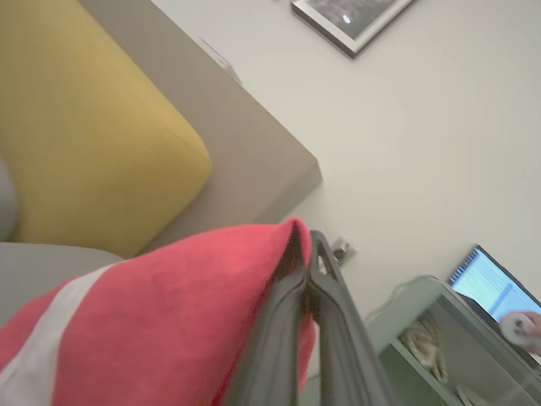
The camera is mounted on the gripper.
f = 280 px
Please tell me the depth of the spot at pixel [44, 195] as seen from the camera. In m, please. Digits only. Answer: 0.643
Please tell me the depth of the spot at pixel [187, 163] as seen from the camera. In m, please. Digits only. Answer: 0.770
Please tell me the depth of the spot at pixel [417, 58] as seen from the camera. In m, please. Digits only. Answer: 1.044
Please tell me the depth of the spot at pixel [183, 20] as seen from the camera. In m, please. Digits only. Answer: 1.375
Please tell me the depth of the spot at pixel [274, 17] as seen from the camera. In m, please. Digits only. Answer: 1.324
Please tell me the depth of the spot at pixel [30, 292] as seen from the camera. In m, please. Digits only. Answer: 0.430
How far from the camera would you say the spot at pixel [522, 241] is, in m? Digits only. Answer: 0.838
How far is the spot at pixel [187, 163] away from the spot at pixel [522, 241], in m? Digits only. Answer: 1.122
